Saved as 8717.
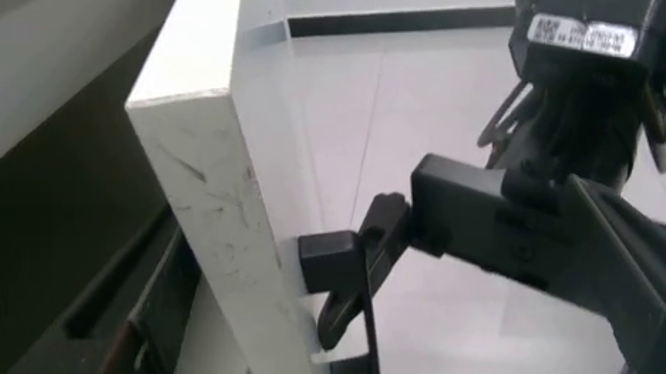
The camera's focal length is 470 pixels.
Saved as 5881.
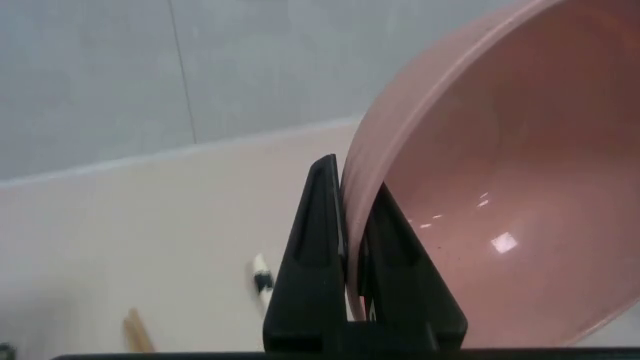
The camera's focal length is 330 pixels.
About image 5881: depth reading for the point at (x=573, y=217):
15 centimetres
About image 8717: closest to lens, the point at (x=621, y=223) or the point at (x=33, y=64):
the point at (x=621, y=223)
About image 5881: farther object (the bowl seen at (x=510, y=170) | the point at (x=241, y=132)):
the point at (x=241, y=132)
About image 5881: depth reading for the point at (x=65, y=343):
33 centimetres
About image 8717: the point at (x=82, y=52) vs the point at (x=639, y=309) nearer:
the point at (x=639, y=309)
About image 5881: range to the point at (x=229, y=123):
63 centimetres
